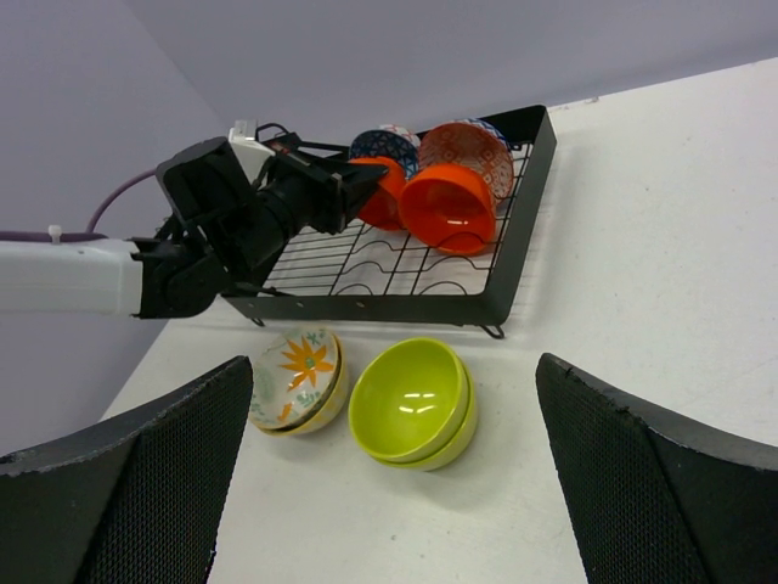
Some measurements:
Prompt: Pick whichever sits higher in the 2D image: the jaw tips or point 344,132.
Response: Point 344,132

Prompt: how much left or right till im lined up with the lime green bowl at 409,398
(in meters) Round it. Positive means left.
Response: -0.01

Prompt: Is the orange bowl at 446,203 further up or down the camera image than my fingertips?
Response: Up

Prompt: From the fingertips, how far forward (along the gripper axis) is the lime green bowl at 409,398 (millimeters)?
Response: 131

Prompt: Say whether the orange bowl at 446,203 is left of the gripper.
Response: Nope

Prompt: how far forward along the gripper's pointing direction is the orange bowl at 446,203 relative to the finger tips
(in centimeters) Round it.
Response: 34

